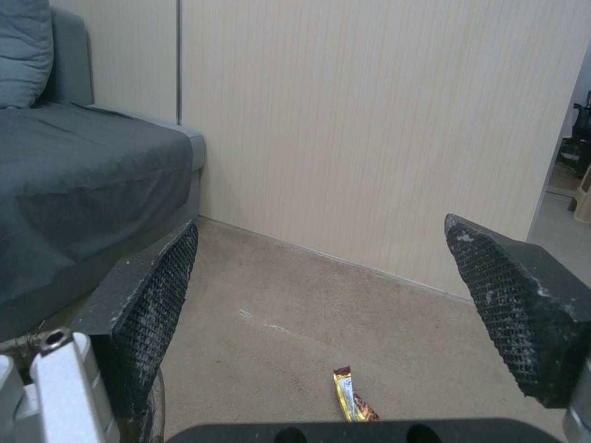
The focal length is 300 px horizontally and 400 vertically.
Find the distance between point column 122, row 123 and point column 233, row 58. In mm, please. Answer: 442 mm
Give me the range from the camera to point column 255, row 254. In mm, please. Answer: 1137 mm
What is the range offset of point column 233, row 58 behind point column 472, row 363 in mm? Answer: 274 mm
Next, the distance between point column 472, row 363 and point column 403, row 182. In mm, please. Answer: 475 mm
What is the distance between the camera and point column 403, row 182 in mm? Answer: 1058 mm
